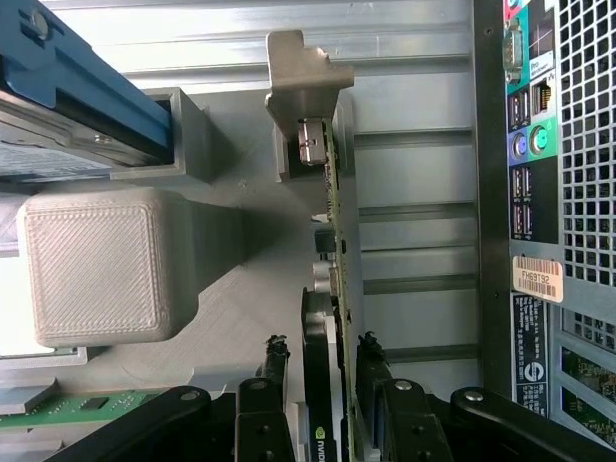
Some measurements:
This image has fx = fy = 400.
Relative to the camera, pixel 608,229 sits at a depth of 13.7 centimeters.
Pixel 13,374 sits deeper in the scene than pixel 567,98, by 4.9 centimeters.
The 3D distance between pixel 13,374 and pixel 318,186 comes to 19.1 centimeters.
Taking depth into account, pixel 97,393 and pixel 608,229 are 24.6 centimeters apart.
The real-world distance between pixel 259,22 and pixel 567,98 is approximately 15.3 centimeters.
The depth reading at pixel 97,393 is 20.8 centimeters.
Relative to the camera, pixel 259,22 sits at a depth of 21.2 centimeters.
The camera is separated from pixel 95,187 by 20.4 centimeters.
